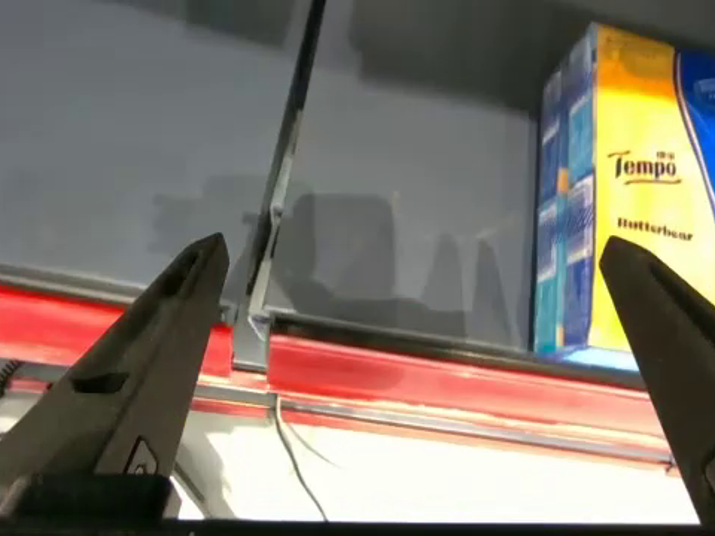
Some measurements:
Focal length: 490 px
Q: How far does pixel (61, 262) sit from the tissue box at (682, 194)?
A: ~25.6 centimetres
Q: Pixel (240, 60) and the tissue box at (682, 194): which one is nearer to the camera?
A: It looks like the tissue box at (682, 194) is nearer.
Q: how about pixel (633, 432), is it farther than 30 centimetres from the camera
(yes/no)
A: no
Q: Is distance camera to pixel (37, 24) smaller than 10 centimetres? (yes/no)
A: no
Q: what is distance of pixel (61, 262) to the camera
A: The depth is 20.3 centimetres.
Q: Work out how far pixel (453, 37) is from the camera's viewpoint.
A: The depth is 26.2 centimetres.
